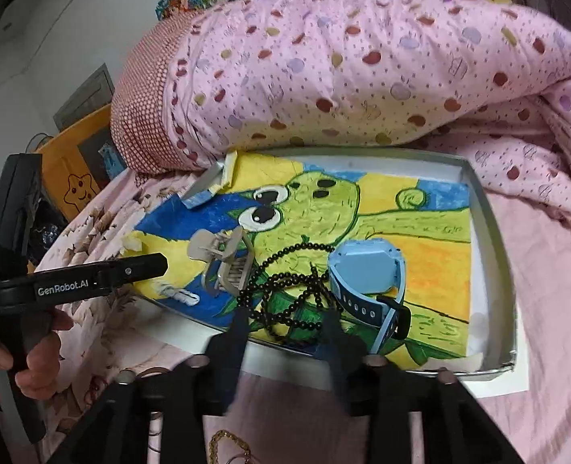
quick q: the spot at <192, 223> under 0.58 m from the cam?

yep

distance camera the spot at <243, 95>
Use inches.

Looks like 10.5 in.

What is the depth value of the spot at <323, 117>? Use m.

The depth is 0.256 m.

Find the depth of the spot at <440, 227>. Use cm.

About 21.2 cm from the camera.

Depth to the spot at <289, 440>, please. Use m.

Maybe 0.115 m.

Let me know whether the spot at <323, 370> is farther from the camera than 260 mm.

nope

